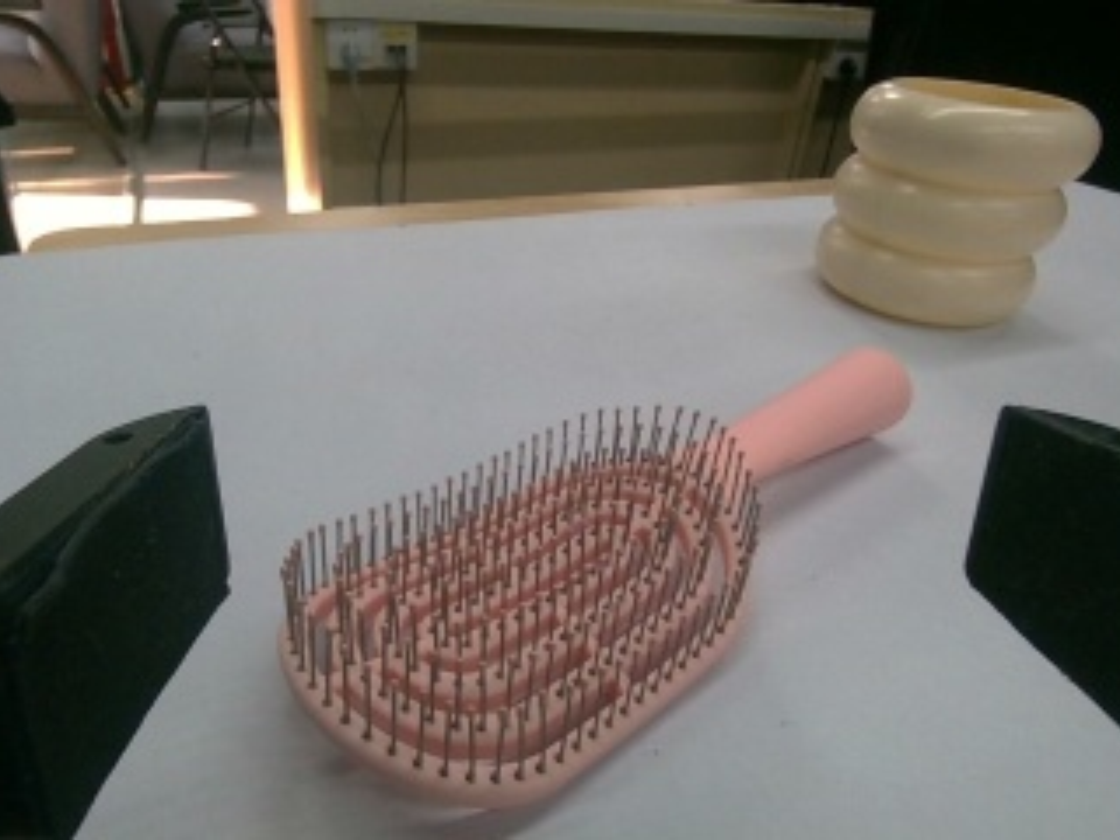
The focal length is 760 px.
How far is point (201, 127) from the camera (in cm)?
325.4
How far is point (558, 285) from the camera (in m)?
0.378
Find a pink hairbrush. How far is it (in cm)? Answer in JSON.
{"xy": [474, 670], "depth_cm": 16.0}
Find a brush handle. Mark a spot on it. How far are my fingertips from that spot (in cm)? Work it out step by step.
Where the fingertips would meet: at (582, 434), depth ~ 11.2 cm
Brush handle: at (845, 404), depth ~ 24.9 cm
Forward = object depth - fingertip depth = 24.9 - 11.2 = 13.7 cm
Right of the fingertips ~ 9.9 cm
Down from the fingertips ~ -0.7 cm
Straight-line distance = sqrt(forward**2 + right**2 + down**2) = sqrt(13.7**2 + 9.9**2 + (-0.7)**2) = 16.9 cm
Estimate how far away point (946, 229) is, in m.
0.338
